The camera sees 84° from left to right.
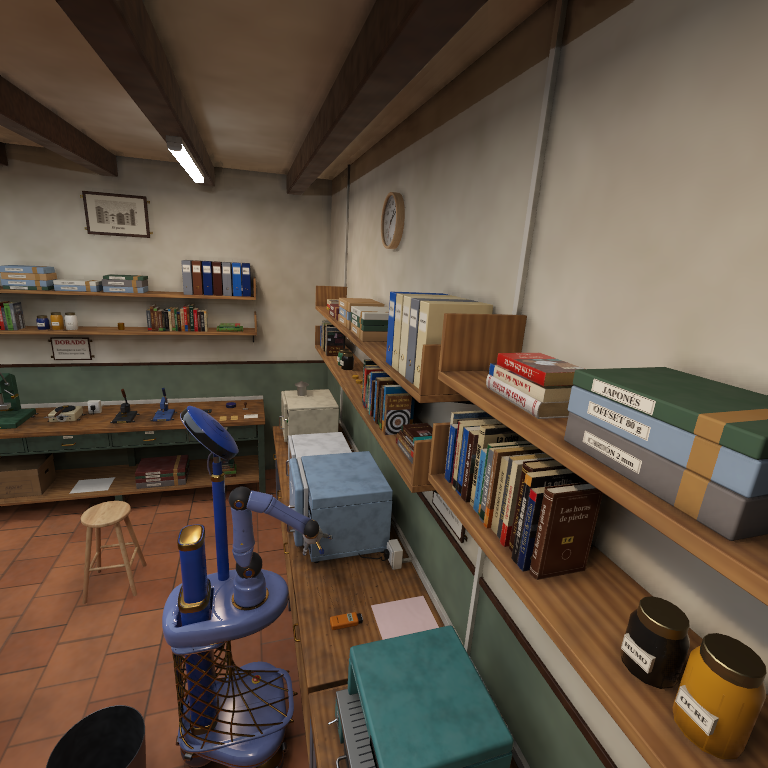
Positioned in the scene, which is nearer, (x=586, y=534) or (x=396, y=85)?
(x=586, y=534)

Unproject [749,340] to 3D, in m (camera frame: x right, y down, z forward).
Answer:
(0.615, -0.073, 0.716)

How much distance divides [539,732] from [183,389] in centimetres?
408.7

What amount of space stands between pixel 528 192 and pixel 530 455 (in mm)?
785

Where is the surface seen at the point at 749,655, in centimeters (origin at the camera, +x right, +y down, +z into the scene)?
(51.6, 38.3, 60.1)

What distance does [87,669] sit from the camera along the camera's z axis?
2484mm

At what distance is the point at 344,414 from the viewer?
12.902 ft

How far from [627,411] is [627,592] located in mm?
488

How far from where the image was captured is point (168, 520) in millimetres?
3867

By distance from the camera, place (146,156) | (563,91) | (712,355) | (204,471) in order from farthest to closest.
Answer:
1. (204,471)
2. (146,156)
3. (563,91)
4. (712,355)

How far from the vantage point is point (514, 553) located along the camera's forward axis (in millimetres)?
977

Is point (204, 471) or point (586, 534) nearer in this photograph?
point (586, 534)

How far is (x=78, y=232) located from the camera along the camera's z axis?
12.197 ft

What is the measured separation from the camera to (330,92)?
1.860 metres

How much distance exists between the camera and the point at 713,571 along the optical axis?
784 millimetres

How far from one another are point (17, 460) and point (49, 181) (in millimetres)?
2436

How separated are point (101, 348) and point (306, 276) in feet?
6.750

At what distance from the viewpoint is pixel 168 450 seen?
448.4cm

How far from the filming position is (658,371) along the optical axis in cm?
79.3

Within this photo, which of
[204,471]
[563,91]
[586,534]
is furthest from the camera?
[204,471]

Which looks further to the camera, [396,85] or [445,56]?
[445,56]

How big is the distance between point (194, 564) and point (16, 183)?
146.87 inches

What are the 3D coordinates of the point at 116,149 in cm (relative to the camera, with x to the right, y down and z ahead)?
(-213.3, -187.0, 339.7)
